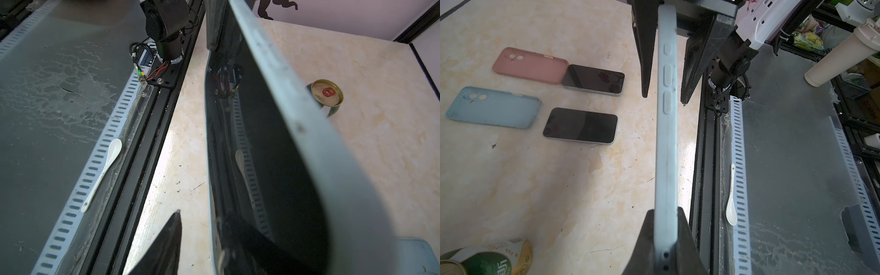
Required end-effector translation to the drink can seen at (327, 94) in centimetres? A rough figure will do. Write numbers in words.

right: twenty centimetres / up: two centimetres / forward: twenty centimetres

